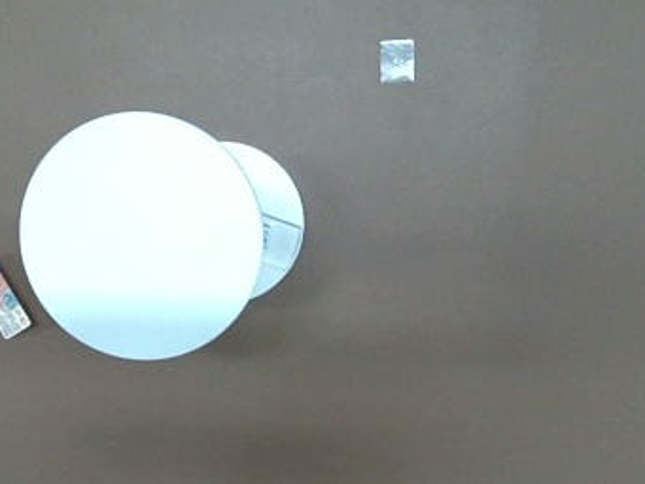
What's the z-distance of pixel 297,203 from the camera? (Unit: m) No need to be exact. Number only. 0.54
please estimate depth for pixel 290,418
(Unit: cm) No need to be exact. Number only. 58
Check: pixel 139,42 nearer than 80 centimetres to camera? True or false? True.
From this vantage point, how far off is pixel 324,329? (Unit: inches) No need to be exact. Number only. 23
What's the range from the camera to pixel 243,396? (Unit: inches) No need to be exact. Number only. 23
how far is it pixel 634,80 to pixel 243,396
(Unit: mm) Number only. 374
